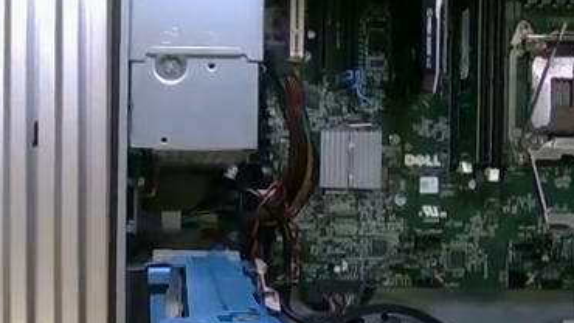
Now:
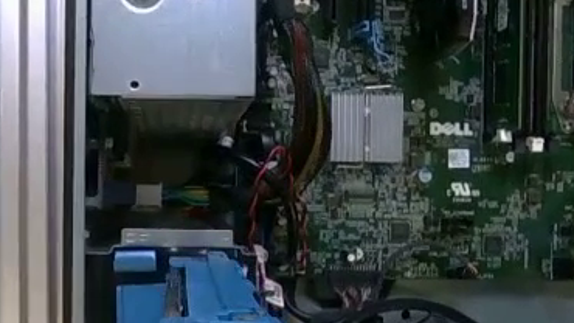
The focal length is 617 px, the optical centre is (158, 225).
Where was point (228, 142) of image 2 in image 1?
[234, 171]
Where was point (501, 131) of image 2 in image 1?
[463, 163]
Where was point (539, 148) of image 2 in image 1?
[495, 177]
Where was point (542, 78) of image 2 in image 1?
[498, 118]
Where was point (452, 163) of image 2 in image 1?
[423, 189]
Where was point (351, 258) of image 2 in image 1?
[337, 269]
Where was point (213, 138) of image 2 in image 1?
[221, 170]
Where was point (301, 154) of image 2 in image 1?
[295, 184]
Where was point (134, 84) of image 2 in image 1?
[163, 139]
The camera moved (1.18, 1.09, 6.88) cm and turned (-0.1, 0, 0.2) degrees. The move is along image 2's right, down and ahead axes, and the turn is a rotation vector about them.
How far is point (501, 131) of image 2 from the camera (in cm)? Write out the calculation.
Match in image 1: (463, 163)
Lens distortion: small
With the camera's turn undone = (463, 163) rotated by (0.1, 0, -0.2) degrees = (463, 161)
Shift in x = 463 - 501 = -38 px
Pixels from centre = 463 - 158 = 305 px
Depth = (focal length * move right - pixels from centre * move ahead) / shift = (617 * 1.18 - 305 * 6.88) / (-38) = (728.06 - 2098.4) / (-38) = -1370.34 / (-38) = 36.1 cm
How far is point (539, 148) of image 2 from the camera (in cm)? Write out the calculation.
Match in image 1: (495, 177)
Lens distortion: small
With the camera's turn undone = (495, 177) rotated by (0.1, 0, -0.2) degrees = (495, 175)
Shift in x = 495 - 539 = -44 px
Pixels from centre = 495 - 158 = 337 px
Depth = (focal length * move right - pixels from centre * move ahead) / shift = (617 * 1.18 - 337 * 6.88) / (-44) = (728.06 - 2318.56) / (-44) = -1590.5 / (-44) = 36.1 cm
